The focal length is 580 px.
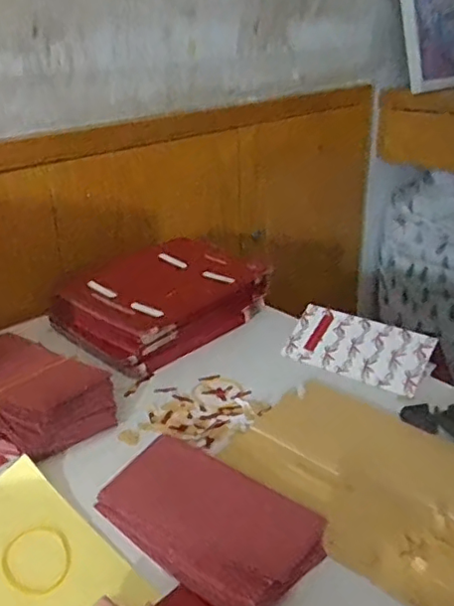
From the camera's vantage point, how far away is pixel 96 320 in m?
0.76

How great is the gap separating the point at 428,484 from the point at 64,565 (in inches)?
12.89

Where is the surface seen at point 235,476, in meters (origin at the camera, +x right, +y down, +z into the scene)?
(0.008, 0.160, 0.546)

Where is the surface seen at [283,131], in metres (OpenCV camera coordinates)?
(0.133, -0.403, 1.358)

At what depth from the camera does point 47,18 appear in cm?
79.4

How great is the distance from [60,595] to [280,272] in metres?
1.18

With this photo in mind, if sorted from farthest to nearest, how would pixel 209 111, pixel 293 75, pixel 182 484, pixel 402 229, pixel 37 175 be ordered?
pixel 402 229
pixel 293 75
pixel 209 111
pixel 37 175
pixel 182 484

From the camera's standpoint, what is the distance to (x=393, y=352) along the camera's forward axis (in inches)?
28.27

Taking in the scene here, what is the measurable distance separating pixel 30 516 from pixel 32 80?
595mm

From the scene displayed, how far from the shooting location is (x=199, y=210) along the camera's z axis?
1.15 m

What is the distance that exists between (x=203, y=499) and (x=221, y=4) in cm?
84.6

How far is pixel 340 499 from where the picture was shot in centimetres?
53.2

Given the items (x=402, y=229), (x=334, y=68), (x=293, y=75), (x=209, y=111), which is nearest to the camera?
(x=209, y=111)

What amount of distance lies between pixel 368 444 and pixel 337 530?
4.36 inches

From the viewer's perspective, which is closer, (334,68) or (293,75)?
(293,75)

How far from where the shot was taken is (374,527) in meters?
0.50

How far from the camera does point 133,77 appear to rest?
3.011 feet

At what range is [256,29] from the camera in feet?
3.59

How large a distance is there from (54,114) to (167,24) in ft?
0.84

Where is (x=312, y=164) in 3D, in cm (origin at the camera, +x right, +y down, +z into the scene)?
(21.0, -34.2, 142.8)

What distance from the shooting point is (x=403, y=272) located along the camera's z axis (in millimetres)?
1501

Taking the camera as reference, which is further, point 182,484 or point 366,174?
point 366,174

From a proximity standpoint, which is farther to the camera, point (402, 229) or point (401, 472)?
point (402, 229)
